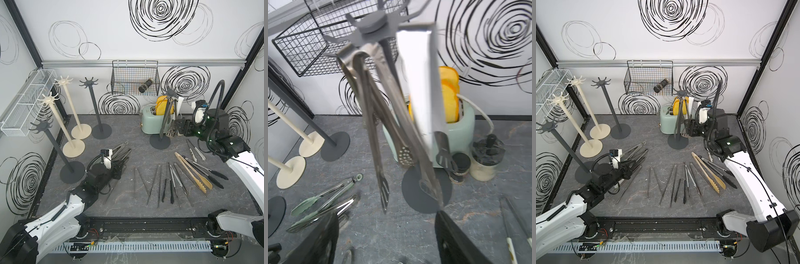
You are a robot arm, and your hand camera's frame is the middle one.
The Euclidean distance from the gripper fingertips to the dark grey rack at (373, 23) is 5 in.
